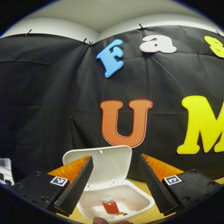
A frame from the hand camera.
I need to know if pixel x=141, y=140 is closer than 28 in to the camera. yes
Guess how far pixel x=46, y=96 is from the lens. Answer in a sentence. Along the camera's viewing axis, pixel x=46, y=96 is 24.5 in out.
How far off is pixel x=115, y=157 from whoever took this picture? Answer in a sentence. The camera depth at pixel x=115, y=157 is 9.9 in.
